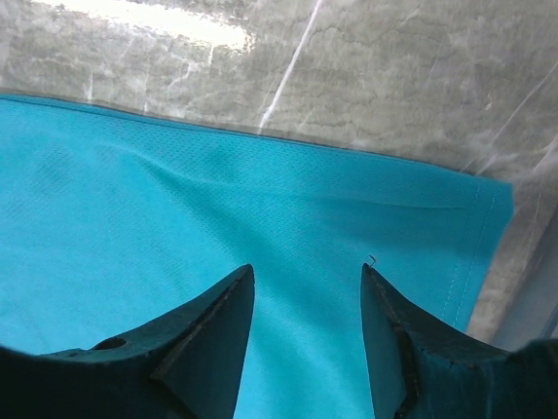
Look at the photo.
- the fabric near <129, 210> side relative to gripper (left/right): Left
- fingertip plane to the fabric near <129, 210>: 44 mm
